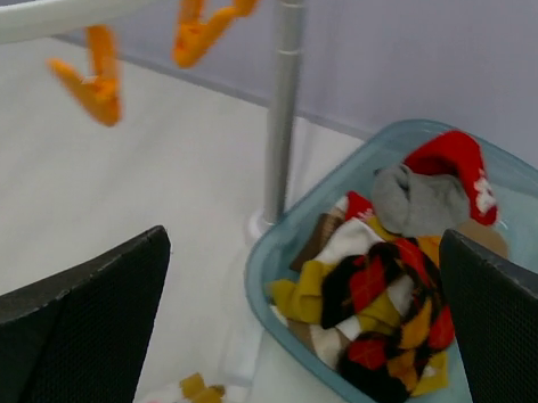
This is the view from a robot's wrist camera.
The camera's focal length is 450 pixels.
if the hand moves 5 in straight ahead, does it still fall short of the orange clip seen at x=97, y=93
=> No
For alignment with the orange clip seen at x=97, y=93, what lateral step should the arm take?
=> Left by 3.9 in
